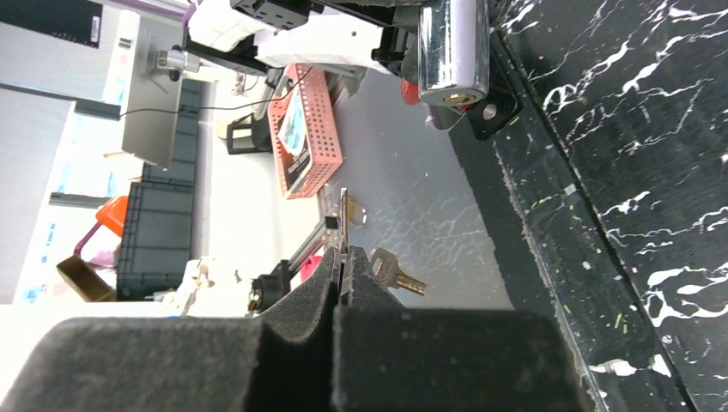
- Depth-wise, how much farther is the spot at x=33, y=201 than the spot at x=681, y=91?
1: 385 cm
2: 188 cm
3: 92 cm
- 2
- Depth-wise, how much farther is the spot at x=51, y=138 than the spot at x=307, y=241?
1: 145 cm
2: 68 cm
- 1
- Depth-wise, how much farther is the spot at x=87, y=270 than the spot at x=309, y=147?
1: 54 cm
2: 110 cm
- 2
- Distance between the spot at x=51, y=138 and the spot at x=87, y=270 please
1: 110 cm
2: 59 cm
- 1
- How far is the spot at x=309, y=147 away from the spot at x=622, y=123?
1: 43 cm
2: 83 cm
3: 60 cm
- 3
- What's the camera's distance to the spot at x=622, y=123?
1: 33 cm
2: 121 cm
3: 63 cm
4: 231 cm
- 1
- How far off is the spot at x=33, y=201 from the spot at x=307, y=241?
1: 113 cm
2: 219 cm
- 2
